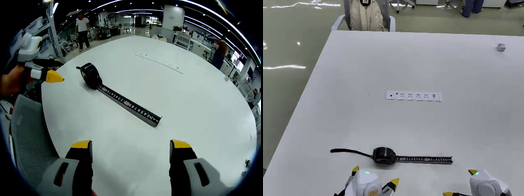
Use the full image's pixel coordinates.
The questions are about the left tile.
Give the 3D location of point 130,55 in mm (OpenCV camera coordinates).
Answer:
(-8, -274, 466)

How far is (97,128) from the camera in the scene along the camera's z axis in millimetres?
209

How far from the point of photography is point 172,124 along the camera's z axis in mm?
216

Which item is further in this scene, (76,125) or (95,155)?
(76,125)

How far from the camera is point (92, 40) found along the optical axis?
3.554m

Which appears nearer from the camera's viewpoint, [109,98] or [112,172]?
[112,172]

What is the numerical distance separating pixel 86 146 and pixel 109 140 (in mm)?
114

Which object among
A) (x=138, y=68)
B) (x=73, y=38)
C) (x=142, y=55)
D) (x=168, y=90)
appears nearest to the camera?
(x=168, y=90)

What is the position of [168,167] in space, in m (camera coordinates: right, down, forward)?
(0.087, 0.159, 0.147)

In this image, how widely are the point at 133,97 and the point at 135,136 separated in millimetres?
124

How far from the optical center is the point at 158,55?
47.3 centimetres

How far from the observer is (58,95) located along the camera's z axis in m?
0.281

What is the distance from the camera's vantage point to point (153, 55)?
1.551 ft

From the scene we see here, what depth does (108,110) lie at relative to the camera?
24.2 centimetres

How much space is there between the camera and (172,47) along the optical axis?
64.7 centimetres

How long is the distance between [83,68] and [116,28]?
518.1 centimetres

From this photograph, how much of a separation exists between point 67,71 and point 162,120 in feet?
1.864
